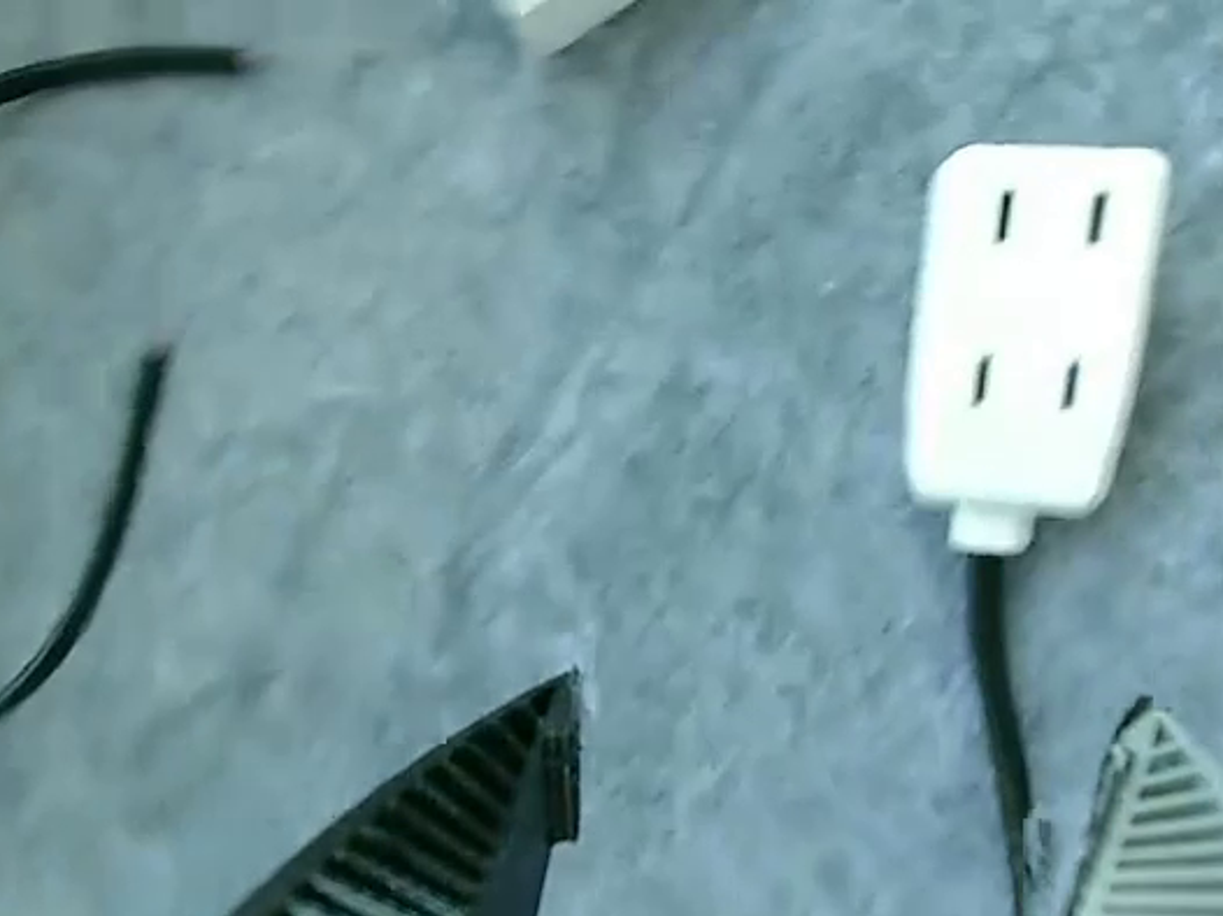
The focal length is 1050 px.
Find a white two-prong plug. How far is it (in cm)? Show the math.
Pixel: (1042, 233)
Opposite edges: (1003, 554), (1054, 148)
Apparent span = √((1054 − 1003)² + (554 − 148)²) = 409 px
Actual span ≈ 5.8 cm
Depth = focal length × actual span ÷ apparent span = 1050 × 5.8 ÷ 409 = 14.9 cm
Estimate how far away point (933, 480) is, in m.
0.153
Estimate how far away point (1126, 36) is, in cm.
16.7
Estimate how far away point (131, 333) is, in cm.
19.9
